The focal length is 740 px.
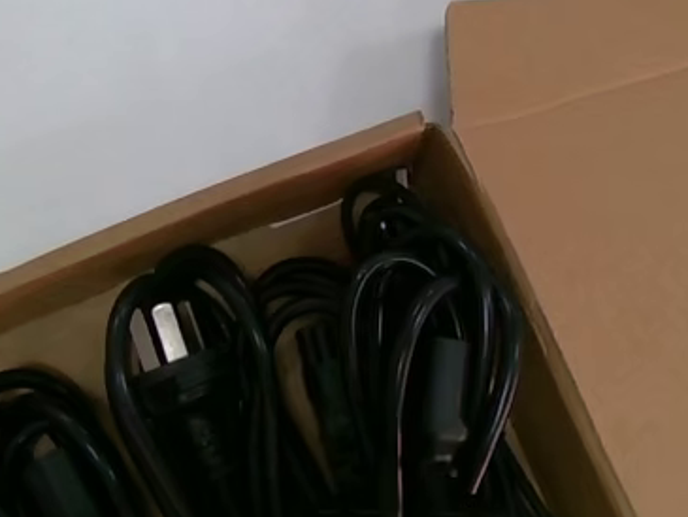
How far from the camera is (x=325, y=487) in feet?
0.850

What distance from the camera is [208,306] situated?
10.00 inches

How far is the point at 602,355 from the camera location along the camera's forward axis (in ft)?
0.767

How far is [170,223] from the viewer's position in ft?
0.739

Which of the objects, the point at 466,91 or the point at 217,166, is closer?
the point at 466,91

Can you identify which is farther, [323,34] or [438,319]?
[323,34]

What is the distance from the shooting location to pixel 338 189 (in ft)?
0.877

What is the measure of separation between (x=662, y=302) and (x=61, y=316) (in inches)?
8.30

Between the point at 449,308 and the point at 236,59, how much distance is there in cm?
13.8

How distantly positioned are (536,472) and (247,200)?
0.137 metres

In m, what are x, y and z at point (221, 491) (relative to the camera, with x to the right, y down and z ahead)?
(-0.038, 0.073, 0.237)

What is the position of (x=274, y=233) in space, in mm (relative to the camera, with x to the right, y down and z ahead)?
(-26, -10, 279)

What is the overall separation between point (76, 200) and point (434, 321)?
14.5cm

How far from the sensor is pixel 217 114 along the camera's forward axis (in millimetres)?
288

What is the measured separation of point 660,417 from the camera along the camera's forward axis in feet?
0.772

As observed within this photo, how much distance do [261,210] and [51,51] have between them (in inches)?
4.41

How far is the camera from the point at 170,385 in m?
0.231

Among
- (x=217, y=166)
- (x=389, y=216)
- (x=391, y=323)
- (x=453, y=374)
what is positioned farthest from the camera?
(x=217, y=166)

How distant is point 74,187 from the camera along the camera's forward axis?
0.280 m

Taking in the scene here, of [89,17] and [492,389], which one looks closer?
[492,389]

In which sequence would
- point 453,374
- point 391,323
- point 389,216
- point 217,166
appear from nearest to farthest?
point 453,374 → point 391,323 → point 389,216 → point 217,166

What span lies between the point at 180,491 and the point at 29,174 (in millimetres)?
132

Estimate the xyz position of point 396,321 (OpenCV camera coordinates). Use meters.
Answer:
(0.016, 0.019, 0.229)
